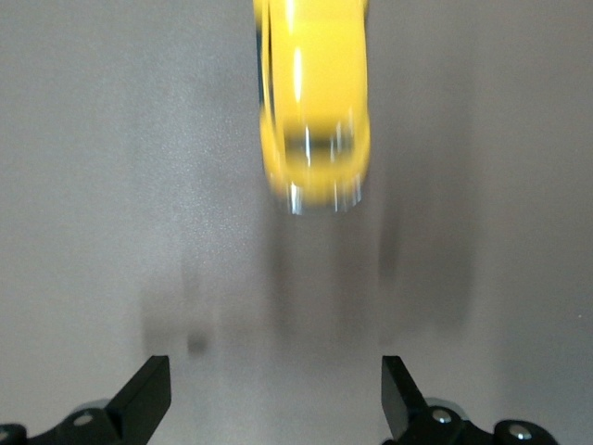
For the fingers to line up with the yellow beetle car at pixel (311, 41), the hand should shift 1.4 cm right.
